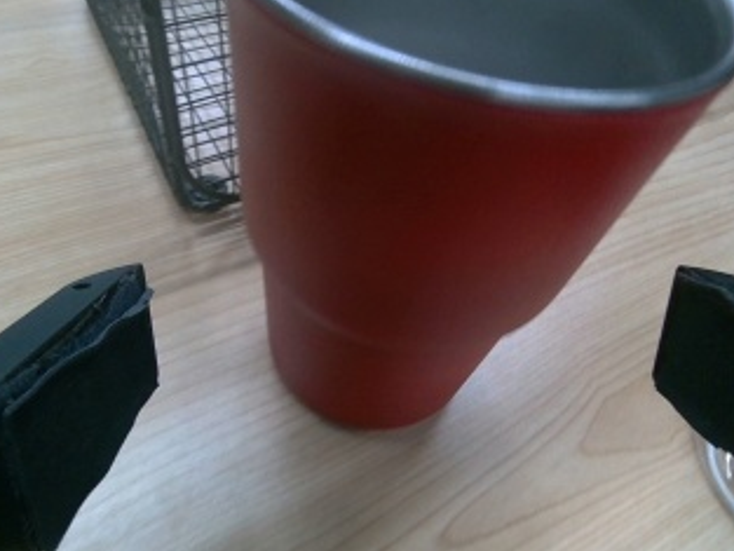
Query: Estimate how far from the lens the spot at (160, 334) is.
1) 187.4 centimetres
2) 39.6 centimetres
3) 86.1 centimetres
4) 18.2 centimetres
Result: 4
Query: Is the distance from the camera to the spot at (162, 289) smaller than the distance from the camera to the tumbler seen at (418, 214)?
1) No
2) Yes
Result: 1
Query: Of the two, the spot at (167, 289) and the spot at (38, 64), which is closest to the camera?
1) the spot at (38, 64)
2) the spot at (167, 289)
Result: 2
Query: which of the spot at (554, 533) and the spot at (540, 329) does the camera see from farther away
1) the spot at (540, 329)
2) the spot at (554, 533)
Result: 1
